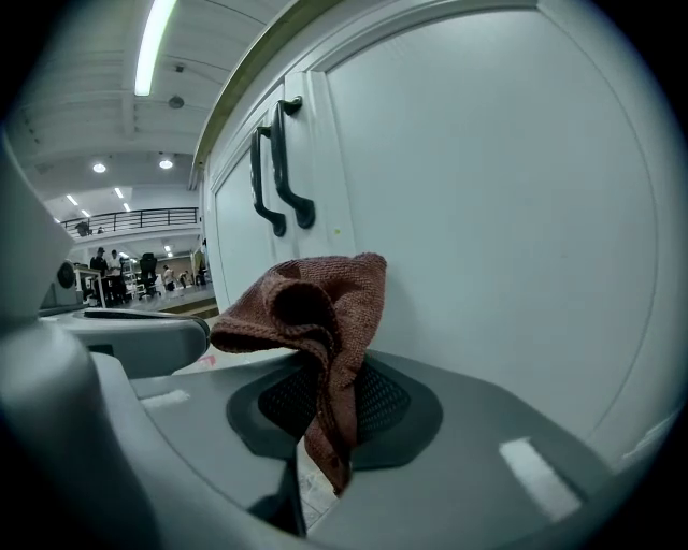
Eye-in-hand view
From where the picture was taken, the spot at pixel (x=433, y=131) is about 6.1 cm away.
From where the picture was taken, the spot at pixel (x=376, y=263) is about 9.2 cm away.
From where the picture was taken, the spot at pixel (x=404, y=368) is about 6.8 cm away.
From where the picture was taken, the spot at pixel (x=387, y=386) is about 6.3 cm away.
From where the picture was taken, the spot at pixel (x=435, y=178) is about 6.6 cm away.
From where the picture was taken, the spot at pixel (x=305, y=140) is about 10.4 cm away.
